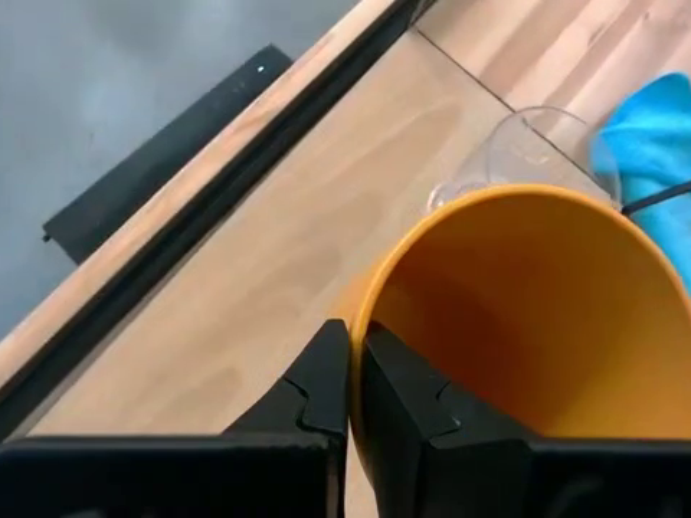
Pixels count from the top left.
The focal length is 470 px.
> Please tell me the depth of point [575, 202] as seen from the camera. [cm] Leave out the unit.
10.8
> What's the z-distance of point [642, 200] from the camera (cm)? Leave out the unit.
34.8
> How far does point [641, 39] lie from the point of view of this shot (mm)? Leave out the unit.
439
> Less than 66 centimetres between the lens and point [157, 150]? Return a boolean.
false
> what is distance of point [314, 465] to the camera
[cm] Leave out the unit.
3.5
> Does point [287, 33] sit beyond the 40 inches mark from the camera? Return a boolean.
true
